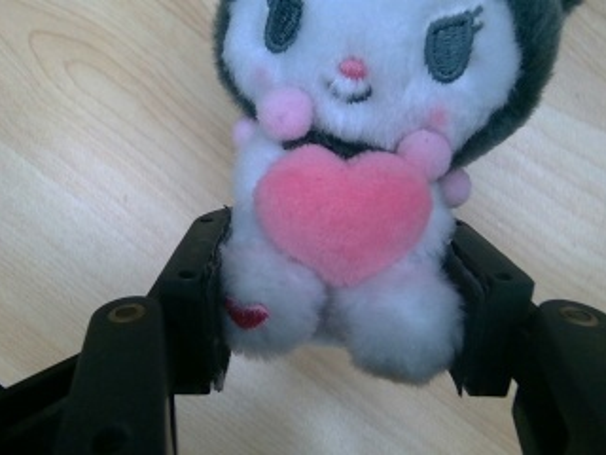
Query: Would the pink heart near (341, 209) make it through a 0.01 meters-wide passage? (yes/no)
Result: no
Query: How far from the camera would you say the plush toy near (383, 88) is, in m?
Result: 0.062 meters
Query: How far back from the lens is the pink heart near (341, 209), in m?
Result: 0.063 meters
